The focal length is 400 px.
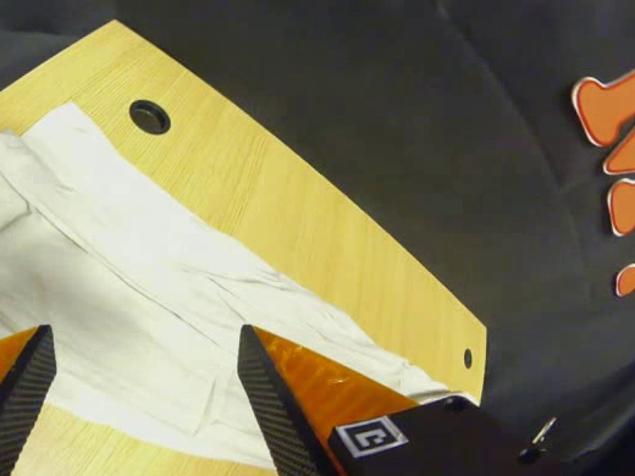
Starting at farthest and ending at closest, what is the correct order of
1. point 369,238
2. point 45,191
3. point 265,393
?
point 369,238 > point 45,191 > point 265,393

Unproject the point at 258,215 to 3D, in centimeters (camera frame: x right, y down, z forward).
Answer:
(-7.8, -3.4, 51.0)

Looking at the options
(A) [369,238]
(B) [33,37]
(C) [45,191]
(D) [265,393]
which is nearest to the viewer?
(D) [265,393]

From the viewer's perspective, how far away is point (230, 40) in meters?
0.442

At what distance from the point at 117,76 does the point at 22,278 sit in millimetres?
333

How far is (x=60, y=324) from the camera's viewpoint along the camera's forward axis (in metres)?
0.259

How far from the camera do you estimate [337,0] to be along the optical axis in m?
0.366

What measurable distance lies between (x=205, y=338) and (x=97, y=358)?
0.112 meters

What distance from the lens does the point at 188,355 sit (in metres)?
0.340

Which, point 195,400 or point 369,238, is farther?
point 369,238

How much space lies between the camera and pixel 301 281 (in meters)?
0.516

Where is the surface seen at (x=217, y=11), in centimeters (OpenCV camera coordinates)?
(-10.0, -31.7, 40.1)

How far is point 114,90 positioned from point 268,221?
0.281m

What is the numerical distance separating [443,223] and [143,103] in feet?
1.789

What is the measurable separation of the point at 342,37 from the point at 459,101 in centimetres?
17.6

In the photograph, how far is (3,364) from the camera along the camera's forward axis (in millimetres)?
90

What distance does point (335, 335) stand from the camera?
1.695 ft

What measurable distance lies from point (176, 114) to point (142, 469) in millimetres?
474

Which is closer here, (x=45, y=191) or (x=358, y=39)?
(x=45, y=191)

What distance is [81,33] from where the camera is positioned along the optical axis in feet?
1.411

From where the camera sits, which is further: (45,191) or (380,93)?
(380,93)

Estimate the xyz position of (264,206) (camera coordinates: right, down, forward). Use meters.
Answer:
(-0.072, -0.048, 0.527)

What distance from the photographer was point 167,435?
291mm
